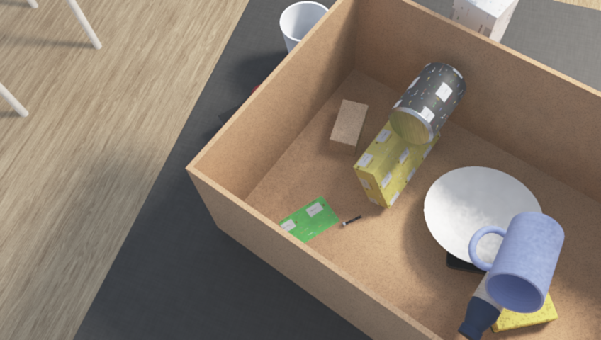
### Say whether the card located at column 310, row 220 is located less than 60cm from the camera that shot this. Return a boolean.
False

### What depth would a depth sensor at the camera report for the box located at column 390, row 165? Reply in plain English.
About 80.1cm.

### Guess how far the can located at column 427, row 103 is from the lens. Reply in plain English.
That's 73.5cm.

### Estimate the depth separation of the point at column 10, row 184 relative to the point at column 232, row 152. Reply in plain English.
Depth difference is 106.5cm.

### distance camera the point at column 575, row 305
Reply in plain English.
That's 77.4cm.

